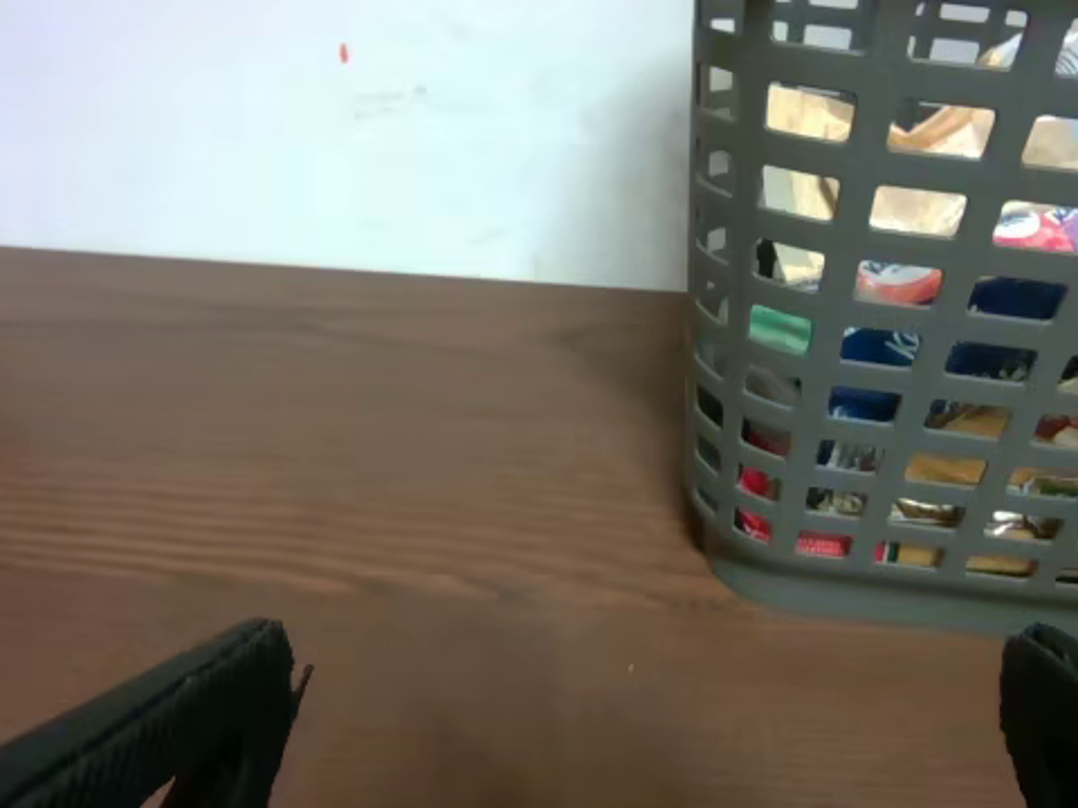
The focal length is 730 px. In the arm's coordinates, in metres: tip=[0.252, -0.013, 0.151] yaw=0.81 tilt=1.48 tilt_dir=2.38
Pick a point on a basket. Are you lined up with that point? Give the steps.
Basket: at (1025, 256)
Spot straight below the gripper: below the picture
Gap right in the picture ~ 0.109 m
Gap up in the picture ~ 0.139 m
Picture right, in the arm's axes = (cos(yaw), sin(yaw)) = (cos(0.81), sin(0.81)) = (0.689, 0.724)
Picture up, in the arm's axes = (-sin(yaw), cos(yaw)) = (-0.724, 0.689)
Move = gap right * picture right + gap up * picture up = 0.109 * (0.689, 0.724) + 0.139 * (-0.724, 0.689) = (-0.026, 0.175) m
Goal = tip + move = (0.252, -0.013) + (-0.026, 0.175) = (0.226, 0.162) m
Length of the move = sqrt((-0.026)**2 + 0.175**2) = 0.177 m
Lined up (within 0.02 m)? 0.177 >= 0.02, so no
